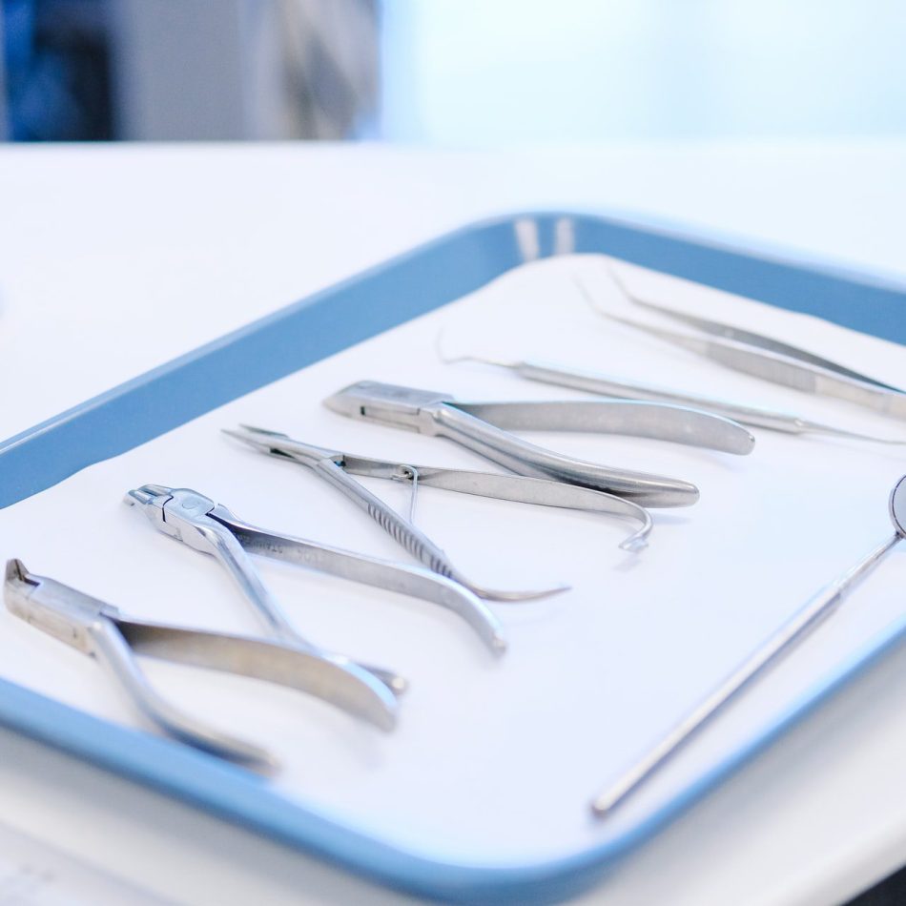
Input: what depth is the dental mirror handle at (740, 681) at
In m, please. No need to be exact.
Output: Its depth is about 0.55 m.
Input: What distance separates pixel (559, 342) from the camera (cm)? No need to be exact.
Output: Maybe 79 cm.
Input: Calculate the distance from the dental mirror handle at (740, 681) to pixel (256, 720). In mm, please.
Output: The distance is about 133 mm.
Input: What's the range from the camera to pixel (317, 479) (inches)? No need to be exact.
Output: 26 in.
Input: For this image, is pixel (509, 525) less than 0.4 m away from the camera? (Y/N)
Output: N
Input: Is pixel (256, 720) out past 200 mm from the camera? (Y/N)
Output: Y
